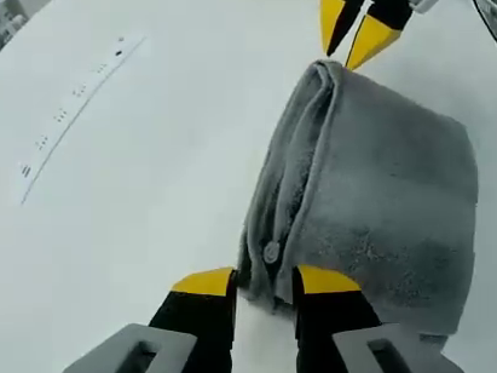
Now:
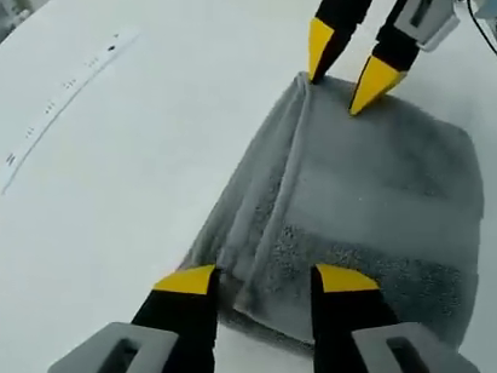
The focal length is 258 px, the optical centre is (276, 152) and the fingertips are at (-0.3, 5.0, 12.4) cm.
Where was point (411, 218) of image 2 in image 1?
[413, 204]
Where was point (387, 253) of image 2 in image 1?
[396, 237]
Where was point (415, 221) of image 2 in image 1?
[416, 206]
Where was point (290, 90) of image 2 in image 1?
[308, 78]
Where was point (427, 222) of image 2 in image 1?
[427, 207]
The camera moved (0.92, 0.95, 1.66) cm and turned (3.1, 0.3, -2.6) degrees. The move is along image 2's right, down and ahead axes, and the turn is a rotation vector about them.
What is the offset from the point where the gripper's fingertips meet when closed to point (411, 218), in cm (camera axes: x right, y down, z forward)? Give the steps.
Match in image 1: (413, 204)
Lens distortion: too large to triangulate
Estimated depth ≈ 14.0 cm
Right of the camera ≈ 8.3 cm
Down from the camera ≈ 4.1 cm
From the fingertips = (right, down, depth) - fingertips = (8.3, 4.1, 14.0) - (-0.3, 5.0, 12.4) = (8.6, -0.9, 1.6) cm
Between the fingers? no
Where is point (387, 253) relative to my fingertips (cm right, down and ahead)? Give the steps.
Match in image 1: (396, 237)
Lens distortion: too large to triangulate
Estimated depth ≈ 13.0 cm
Right of the camera ≈ 6.4 cm
Down from the camera ≈ 5.8 cm
From the fingertips = (right, down, depth) - fingertips = (6.4, 5.8, 13.0) - (-0.3, 5.0, 12.4) = (6.7, 0.8, 0.6) cm
Between the fingers? no
